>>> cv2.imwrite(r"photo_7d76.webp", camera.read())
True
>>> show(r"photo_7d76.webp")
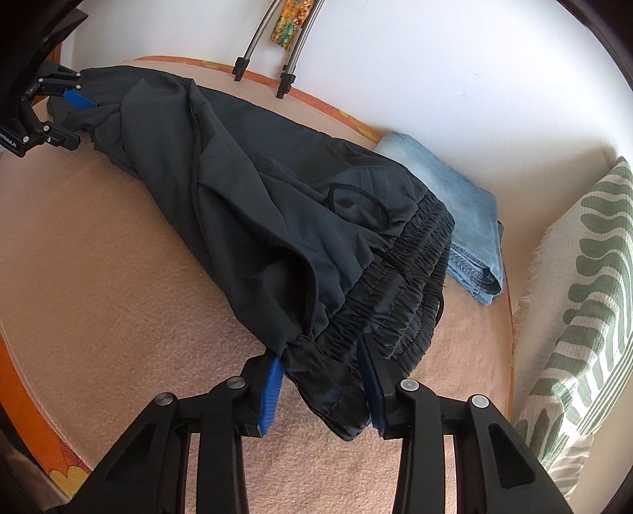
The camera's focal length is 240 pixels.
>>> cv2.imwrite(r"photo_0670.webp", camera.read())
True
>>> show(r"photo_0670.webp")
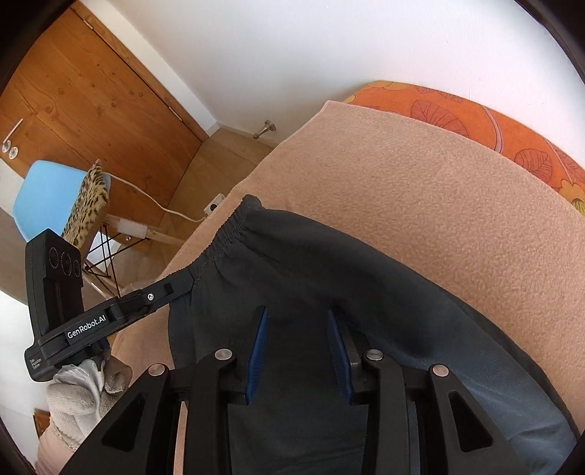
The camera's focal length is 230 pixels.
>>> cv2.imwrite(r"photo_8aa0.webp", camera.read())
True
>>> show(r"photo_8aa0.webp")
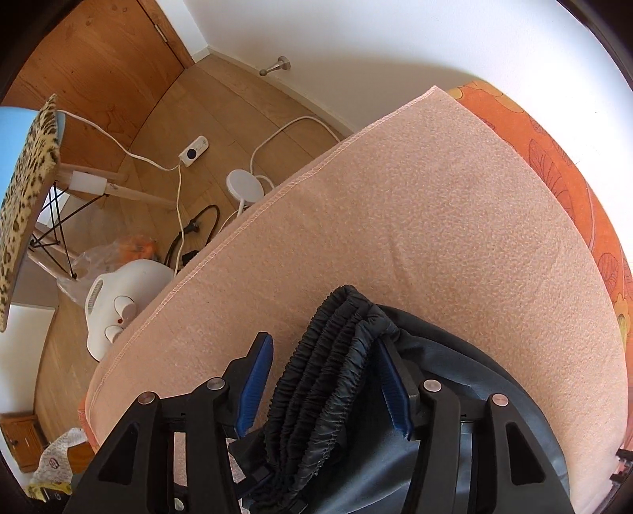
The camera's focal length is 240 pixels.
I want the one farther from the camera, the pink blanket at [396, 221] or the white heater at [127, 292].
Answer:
The white heater.
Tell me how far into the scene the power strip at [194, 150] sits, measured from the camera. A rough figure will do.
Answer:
Roughly 51 cm.
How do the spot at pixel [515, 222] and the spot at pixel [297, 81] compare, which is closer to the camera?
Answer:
The spot at pixel [515, 222].
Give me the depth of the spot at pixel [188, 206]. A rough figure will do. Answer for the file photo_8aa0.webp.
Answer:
Roughly 51 cm.
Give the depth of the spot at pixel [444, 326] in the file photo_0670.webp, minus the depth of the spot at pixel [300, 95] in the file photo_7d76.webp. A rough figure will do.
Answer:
-31 cm.
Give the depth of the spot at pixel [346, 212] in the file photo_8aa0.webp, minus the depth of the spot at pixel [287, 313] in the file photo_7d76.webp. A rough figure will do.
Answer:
2 cm.
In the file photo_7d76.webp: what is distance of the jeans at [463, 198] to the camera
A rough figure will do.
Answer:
Roughly 34 cm.
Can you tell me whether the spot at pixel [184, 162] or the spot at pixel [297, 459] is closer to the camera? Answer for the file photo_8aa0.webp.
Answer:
The spot at pixel [297, 459].
